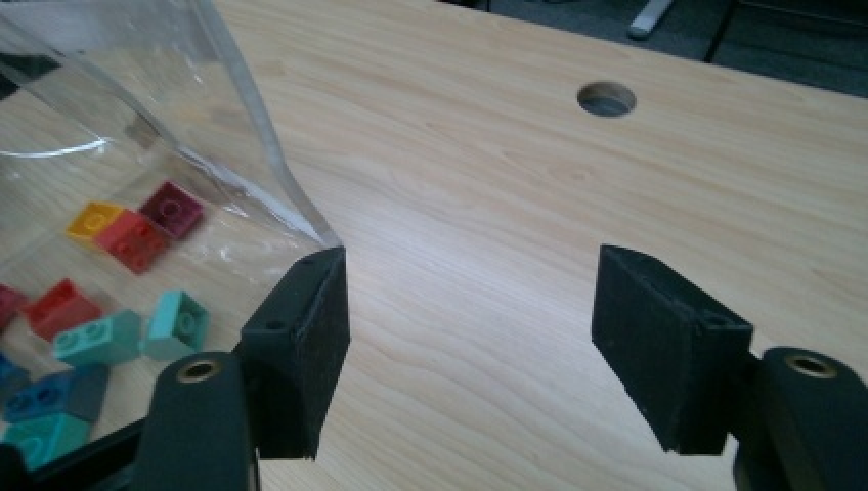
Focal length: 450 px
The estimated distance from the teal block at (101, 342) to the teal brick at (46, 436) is five centimetres.
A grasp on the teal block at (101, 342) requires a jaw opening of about three centimetres.
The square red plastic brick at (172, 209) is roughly four centimetres across.
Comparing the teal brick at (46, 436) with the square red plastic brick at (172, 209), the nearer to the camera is the teal brick.
